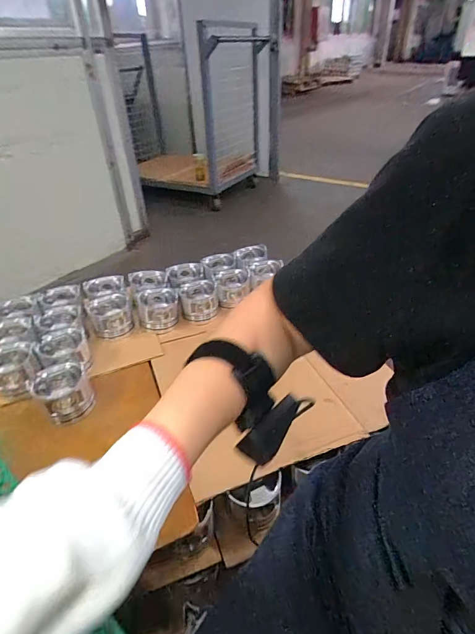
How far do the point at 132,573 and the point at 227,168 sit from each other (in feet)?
8.819

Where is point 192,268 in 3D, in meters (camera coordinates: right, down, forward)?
(-0.146, -0.156, 1.172)

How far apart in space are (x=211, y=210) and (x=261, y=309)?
2.577 m

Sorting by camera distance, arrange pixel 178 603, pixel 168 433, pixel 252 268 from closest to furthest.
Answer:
pixel 168 433 → pixel 178 603 → pixel 252 268

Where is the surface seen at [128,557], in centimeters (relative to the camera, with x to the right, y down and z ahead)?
(-6.1, 13.5, 20.5)

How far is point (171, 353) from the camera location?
0.955 m

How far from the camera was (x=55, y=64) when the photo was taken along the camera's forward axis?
155.4 cm

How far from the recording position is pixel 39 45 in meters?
1.491

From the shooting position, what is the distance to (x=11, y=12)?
1485 millimetres

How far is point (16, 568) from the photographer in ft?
0.602

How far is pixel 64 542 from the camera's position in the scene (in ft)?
0.638

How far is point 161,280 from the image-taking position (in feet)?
3.757

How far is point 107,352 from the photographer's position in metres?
0.999

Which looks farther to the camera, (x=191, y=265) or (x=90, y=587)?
(x=191, y=265)

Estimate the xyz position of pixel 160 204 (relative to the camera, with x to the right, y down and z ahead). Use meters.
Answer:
(-0.551, -0.803, 2.616)

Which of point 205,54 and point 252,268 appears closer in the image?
point 252,268

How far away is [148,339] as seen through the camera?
104.7 cm

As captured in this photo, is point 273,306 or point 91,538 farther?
point 273,306

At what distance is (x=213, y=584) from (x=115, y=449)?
59.1 centimetres

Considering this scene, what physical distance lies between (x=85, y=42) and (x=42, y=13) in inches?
8.62

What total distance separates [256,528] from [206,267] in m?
0.768

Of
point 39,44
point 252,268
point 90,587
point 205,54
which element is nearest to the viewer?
point 90,587

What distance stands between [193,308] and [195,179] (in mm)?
1946
